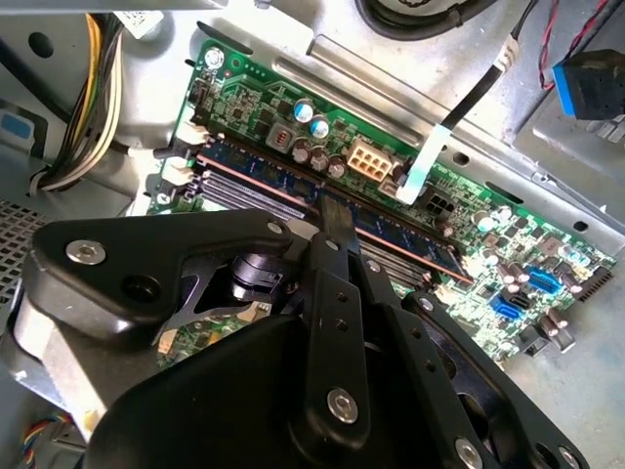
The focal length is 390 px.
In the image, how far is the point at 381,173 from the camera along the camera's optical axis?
179mm

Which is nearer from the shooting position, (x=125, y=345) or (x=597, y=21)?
(x=125, y=345)

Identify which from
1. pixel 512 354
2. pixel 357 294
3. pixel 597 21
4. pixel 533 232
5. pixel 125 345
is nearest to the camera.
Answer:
pixel 125 345

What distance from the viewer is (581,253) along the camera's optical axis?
211mm

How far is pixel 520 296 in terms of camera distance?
8.59 inches

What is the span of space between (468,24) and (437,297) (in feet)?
0.432

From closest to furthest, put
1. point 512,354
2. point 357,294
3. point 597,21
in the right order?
1. point 357,294
2. point 597,21
3. point 512,354

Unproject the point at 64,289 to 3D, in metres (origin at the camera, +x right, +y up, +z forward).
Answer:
(-0.041, -0.009, 0.063)

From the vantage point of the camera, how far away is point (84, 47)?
0.169 metres

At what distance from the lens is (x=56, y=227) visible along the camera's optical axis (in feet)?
0.235

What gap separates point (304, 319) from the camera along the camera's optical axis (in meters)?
0.085

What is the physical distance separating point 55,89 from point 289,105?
11.0 cm

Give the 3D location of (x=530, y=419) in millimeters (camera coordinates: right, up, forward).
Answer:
(49, -42, 86)

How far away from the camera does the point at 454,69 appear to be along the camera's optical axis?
0.587ft

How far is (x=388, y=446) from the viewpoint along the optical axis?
6.6 centimetres

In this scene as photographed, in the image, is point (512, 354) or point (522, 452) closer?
point (522, 452)

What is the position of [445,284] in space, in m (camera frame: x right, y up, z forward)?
(0.078, -0.030, 0.223)

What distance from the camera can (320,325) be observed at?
7.8cm

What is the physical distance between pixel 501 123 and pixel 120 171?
195 millimetres

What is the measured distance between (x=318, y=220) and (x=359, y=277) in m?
0.035

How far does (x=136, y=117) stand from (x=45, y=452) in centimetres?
18.9

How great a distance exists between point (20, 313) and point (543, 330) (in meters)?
0.258

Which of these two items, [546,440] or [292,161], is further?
[292,161]
